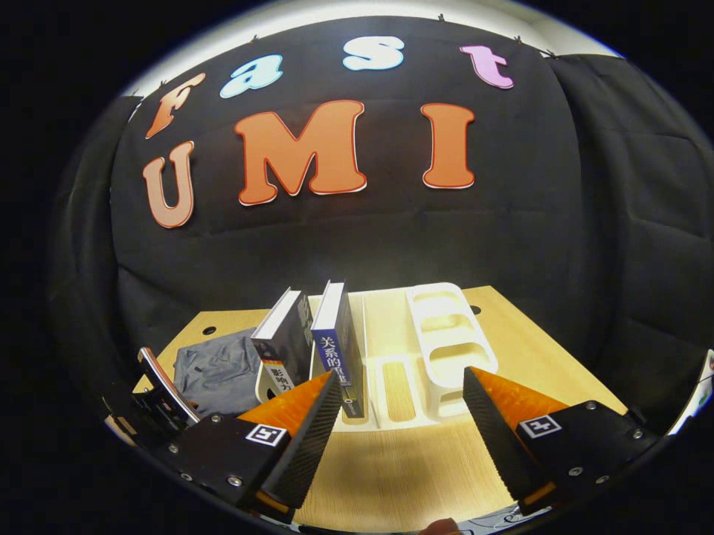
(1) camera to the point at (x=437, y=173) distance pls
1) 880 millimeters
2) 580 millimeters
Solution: 2
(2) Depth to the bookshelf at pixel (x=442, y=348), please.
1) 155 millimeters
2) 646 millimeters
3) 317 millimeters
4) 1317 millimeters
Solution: 3
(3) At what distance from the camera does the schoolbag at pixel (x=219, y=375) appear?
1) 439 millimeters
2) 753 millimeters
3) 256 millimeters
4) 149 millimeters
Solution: 1
